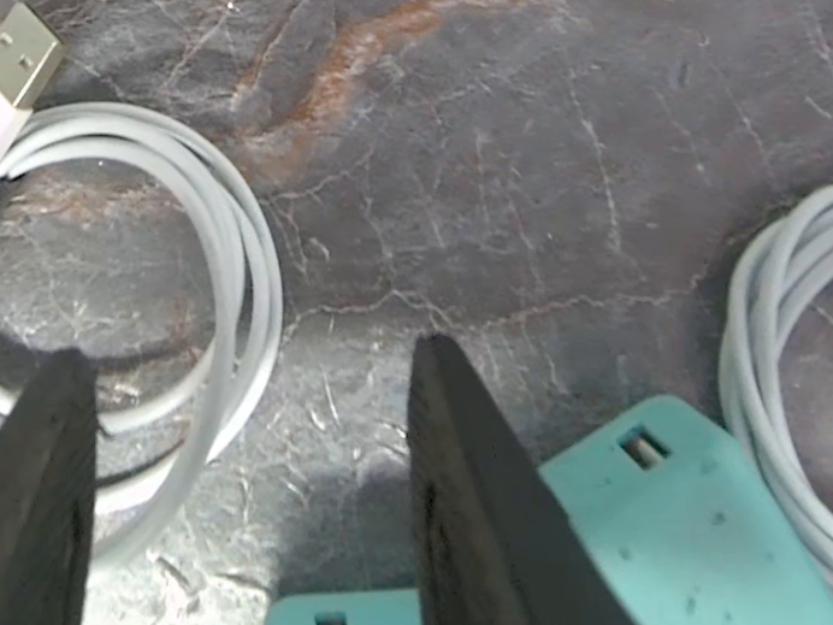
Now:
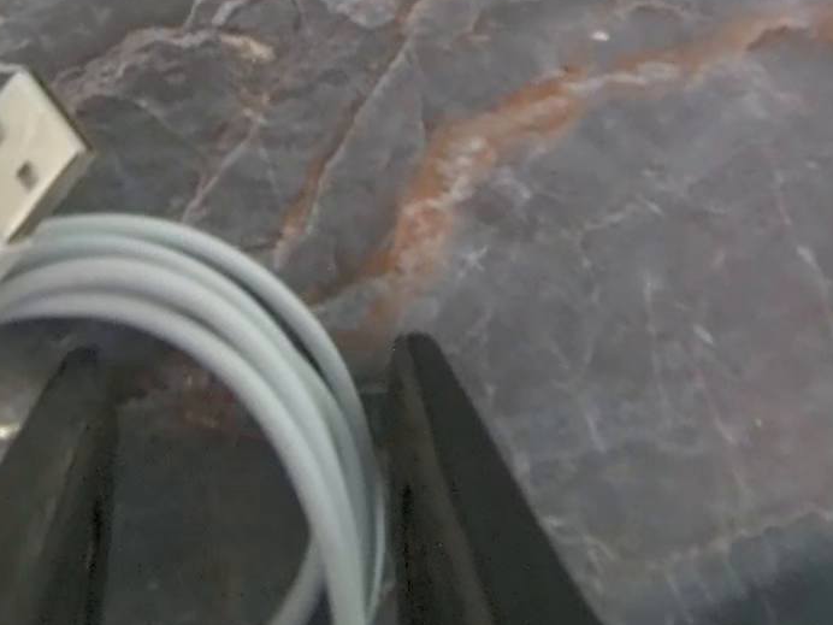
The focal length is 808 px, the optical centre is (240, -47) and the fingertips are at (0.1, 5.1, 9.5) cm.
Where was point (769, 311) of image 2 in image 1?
[561, 162]
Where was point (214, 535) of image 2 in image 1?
[179, 284]
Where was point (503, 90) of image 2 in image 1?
[389, 4]
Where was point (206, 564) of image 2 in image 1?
[172, 303]
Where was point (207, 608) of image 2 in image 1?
[170, 333]
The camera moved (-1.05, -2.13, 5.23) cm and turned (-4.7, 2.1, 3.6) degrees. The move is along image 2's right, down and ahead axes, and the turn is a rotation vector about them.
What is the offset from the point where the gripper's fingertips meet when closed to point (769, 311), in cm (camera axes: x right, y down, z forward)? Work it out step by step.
Same point in image 1: (561, 162)
Lens distortion: small
Corrected for the turn = (561, 162) rotated by (4.7, -2.1, -3.6) degrees = (532, 71)
Disparity in y = 71 - 311 = -240 px
Pixels from centre = 71 - (-47) = 118 px
Depth = (focal length · move down - pixels from centre · move ahead) / disparity = (808 · (-2.13) - 118 · 5.23) / (-240) = (-1721.04 - 617.14) / (-240) = -2338.18 / (-240) = 9.7 cm
Right of the camera ≈ 6.4 cm
Down from the camera ≈ 4.0 cm
Offset = (right, down, depth) - fingertips = (6.4, 4.0, 9.7) - (0.1, 5.1, 9.5) = (6.3, -1.1, 0.2) cm
Would the fingertips close on that exact spot? no
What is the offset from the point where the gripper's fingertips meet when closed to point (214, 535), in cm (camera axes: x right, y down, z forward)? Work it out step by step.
Same point in image 1: (179, 284)
Lens distortion: small
Corrected for the turn = (179, 284) rotated by (4.7, -2.1, -3.6) degrees = (170, 214)
Disparity in y = 214 - 535 = -321 px
Pixels from centre = 214 - (-47) = 261 px
Depth = (focal length · move down - pixels from centre · move ahead) / disparity = (808 · (-2.13) - 261 · 5.23) / (-321) = (-1721.04 - 1365.03) / (-321) = -3086.07 / (-321) = 9.6 cm
Right of the camera ≈ -0.3 cm
Down from the camera ≈ 6.5 cm
Offset = (right, down, depth) - fingertips = (-0.3, 6.5, 9.6) - (0.1, 5.1, 9.5) = (-0.4, 1.4, 0.1) cm
Would the fingertips close on that exact spot? maybe
